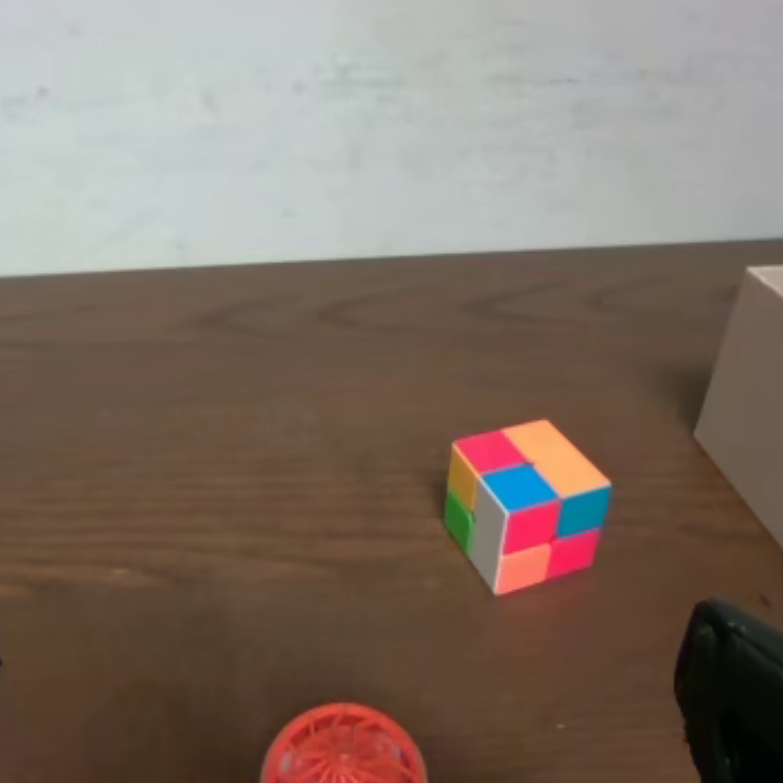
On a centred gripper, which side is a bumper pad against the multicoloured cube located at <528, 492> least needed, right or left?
Left
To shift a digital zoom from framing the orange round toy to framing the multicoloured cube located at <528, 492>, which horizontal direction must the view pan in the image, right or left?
Right
